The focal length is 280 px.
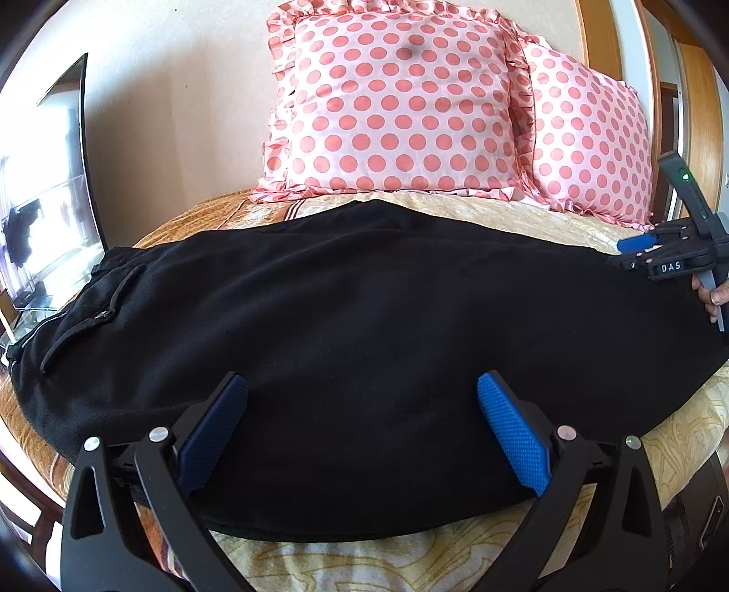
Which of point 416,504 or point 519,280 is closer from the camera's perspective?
point 416,504

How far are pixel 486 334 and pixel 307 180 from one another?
388 millimetres

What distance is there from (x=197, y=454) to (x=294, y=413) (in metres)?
0.04

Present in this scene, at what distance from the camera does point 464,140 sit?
377 mm

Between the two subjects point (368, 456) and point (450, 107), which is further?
point (450, 107)

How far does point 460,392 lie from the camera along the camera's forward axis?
108 mm

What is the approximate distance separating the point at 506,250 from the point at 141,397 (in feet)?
0.83

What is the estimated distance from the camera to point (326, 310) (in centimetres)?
14.4

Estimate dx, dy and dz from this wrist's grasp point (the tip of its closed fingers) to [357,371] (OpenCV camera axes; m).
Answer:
(-0.002, -0.004, -0.015)

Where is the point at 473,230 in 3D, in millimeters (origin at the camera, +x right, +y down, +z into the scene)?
(97, -60, 229)

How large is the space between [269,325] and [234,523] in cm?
9.3

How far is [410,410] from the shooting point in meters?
0.10

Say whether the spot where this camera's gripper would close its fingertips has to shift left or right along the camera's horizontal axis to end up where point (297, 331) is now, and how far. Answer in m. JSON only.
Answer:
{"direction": "left", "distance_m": 0.032}

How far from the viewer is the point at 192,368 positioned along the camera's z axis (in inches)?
4.26

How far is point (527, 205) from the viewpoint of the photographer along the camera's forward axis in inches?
14.79

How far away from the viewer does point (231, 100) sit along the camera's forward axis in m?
0.43

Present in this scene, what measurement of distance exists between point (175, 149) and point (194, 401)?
0.66 meters

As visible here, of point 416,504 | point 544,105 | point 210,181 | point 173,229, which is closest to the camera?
point 416,504

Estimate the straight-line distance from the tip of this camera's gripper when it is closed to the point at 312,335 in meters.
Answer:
0.03

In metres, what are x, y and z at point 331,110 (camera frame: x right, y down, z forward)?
(-0.050, -0.295, 0.367)

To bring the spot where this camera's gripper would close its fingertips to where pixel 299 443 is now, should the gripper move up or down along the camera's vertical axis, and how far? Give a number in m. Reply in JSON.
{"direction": "down", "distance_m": 0.019}

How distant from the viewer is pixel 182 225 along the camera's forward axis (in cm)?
34.6

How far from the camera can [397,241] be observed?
205mm

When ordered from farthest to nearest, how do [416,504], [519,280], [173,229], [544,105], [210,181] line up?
1. [210,181]
2. [544,105]
3. [173,229]
4. [519,280]
5. [416,504]

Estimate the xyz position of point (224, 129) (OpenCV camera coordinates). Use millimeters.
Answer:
(-300, -366, 471)

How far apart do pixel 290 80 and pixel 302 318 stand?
0.52 m

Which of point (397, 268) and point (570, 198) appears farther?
point (570, 198)
